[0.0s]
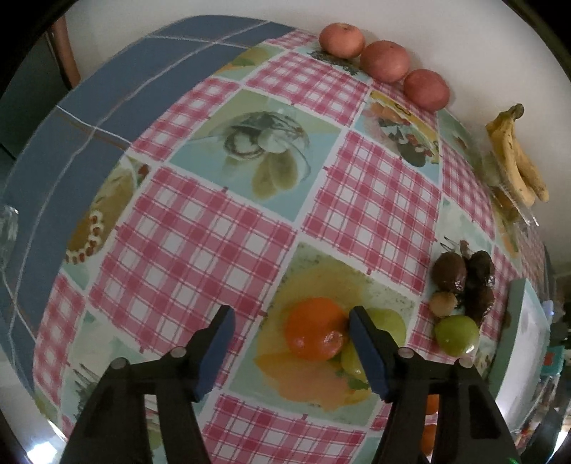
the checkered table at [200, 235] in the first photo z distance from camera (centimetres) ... 14.0
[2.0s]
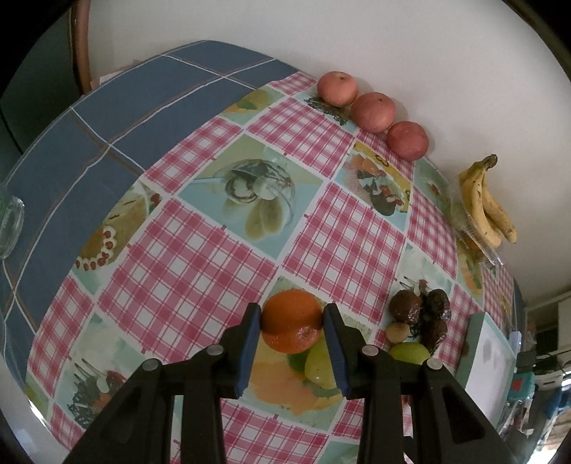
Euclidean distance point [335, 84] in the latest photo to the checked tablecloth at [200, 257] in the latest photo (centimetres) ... 33.6
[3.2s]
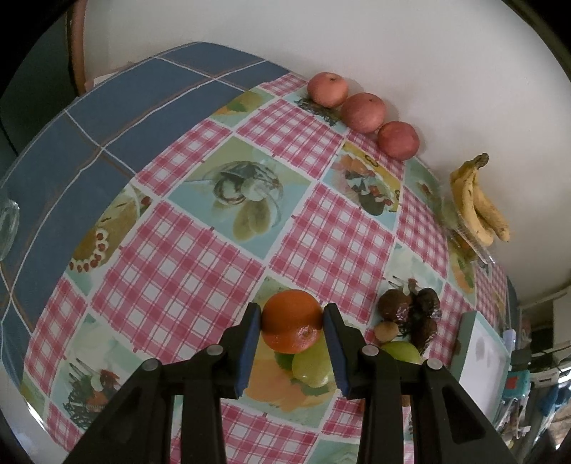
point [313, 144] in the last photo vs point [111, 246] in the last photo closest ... point [111, 246] in the last photo
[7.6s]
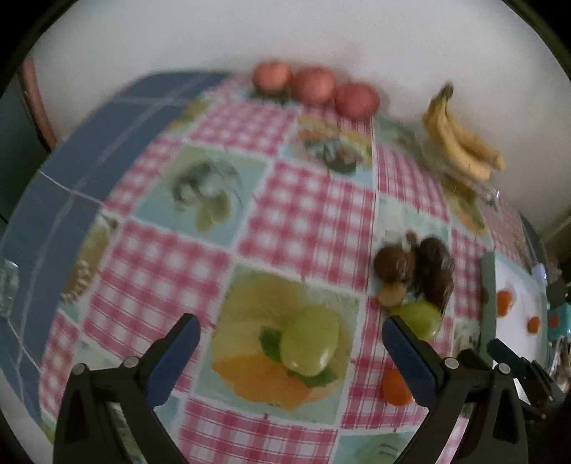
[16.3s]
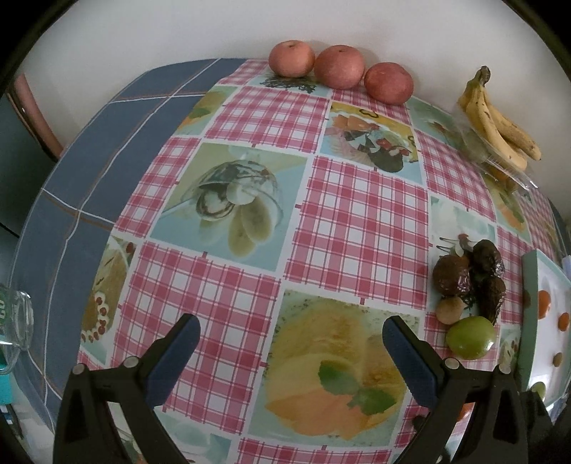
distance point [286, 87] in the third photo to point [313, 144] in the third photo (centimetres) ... 16.3
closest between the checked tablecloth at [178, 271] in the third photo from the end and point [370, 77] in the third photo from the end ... checked tablecloth at [178, 271] in the third photo from the end
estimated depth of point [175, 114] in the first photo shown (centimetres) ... 15.9
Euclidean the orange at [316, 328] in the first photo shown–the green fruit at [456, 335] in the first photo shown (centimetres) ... 12.9
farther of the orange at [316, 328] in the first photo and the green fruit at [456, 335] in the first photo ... green fruit
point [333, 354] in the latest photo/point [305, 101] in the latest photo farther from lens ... point [305, 101] in the latest photo
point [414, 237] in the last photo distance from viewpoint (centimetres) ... 17.4
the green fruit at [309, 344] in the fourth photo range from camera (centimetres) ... 13.2
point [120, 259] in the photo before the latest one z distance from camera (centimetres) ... 16.0
